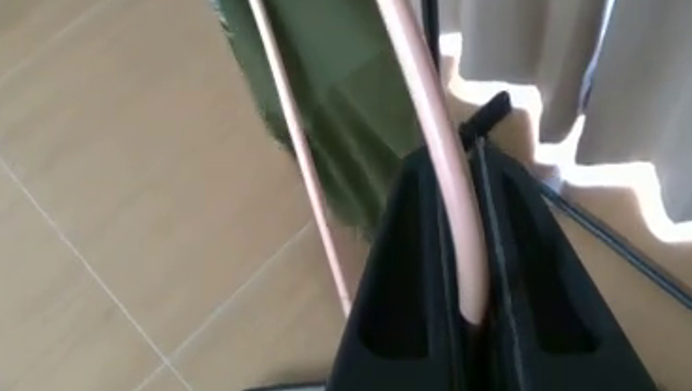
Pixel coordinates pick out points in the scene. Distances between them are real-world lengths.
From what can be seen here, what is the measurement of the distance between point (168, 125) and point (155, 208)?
184 millimetres

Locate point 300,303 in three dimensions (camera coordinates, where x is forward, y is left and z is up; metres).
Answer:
(1.095, 0.076, -0.189)

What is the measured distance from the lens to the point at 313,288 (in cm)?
110.0

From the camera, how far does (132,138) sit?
4.353 ft

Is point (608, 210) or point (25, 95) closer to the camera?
point (608, 210)

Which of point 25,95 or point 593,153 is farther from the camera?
point 25,95

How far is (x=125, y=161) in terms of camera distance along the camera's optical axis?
4.299ft

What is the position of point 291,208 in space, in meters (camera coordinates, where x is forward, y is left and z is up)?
(1.172, 0.099, -0.025)

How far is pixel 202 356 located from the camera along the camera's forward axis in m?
1.11

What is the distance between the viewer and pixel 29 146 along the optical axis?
1388mm

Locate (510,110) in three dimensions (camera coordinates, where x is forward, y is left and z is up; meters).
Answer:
(1.106, -0.305, 0.157)

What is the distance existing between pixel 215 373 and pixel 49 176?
1.902 ft

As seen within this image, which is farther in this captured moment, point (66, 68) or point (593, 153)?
point (66, 68)

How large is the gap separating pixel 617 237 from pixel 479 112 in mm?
334

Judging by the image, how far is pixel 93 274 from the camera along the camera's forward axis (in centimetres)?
122.7

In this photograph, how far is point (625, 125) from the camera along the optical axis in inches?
37.73

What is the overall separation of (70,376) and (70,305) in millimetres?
134

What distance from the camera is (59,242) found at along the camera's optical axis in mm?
1276

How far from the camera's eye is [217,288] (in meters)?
1.15

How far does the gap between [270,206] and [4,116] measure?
27.21 inches

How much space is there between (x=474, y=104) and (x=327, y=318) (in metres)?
0.48
